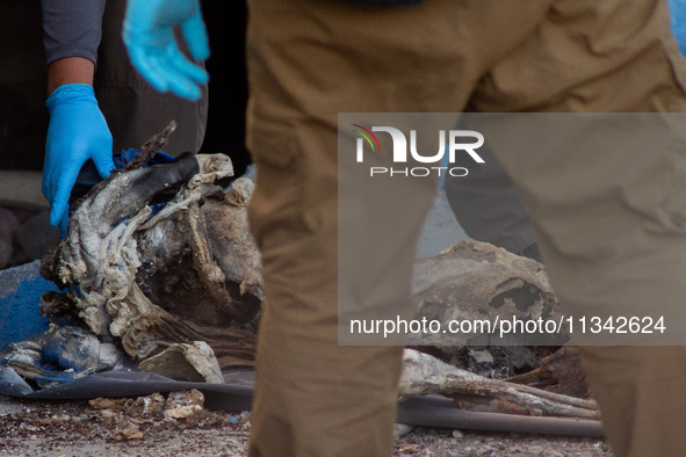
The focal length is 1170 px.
Looking at the picture, what's the actual width of the blue latex glove at (x=72, y=145), in feet? 0.3 feet
Estimate the distance from the camera to the weathered bone at (x=482, y=386). Measure in feet. 4.9 feet
Report the depth value at the blue latex glove at (x=72, y=145). Measure in feet. 5.6 feet
